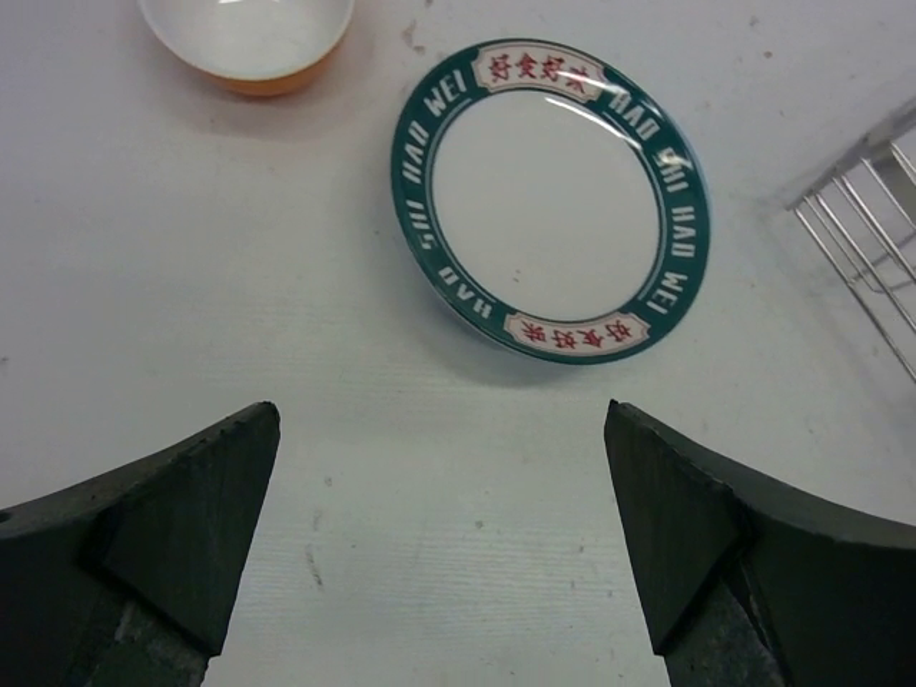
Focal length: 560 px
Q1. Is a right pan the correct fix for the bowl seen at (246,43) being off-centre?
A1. no

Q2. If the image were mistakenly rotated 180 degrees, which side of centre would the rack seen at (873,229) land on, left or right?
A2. left

